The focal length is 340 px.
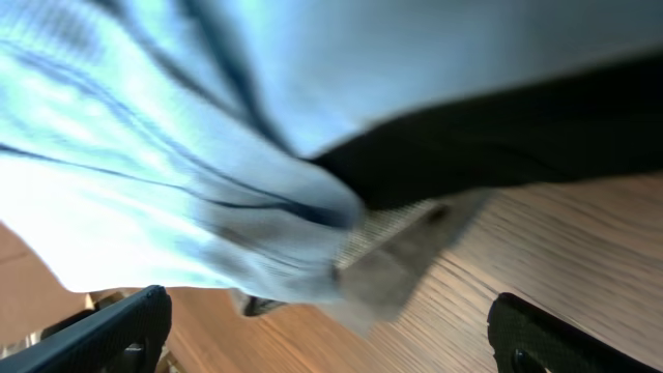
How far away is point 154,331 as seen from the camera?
3.52 inches

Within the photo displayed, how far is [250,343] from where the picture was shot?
34.3 cm

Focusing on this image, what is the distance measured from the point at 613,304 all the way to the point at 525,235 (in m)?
0.040

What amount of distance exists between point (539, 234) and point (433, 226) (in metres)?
0.049

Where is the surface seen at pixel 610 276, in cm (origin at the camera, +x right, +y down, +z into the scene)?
(11.0, 3.5, 13.2)

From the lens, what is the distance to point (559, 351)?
2.68 inches

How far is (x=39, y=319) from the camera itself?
504 mm

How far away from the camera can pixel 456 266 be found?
17.4cm

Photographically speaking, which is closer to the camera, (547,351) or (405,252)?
(547,351)

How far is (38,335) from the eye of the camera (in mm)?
513

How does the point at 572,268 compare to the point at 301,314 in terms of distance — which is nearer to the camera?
the point at 572,268

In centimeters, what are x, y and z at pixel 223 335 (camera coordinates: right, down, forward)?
(-12.5, 16.8, 38.1)

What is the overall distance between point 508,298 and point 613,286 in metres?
0.079

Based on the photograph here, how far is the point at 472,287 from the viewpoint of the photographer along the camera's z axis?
17.1 centimetres

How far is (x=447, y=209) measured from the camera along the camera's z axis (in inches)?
5.32

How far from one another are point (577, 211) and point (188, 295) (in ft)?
1.369

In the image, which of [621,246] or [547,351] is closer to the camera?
[547,351]

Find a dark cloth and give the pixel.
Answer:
(497,135)
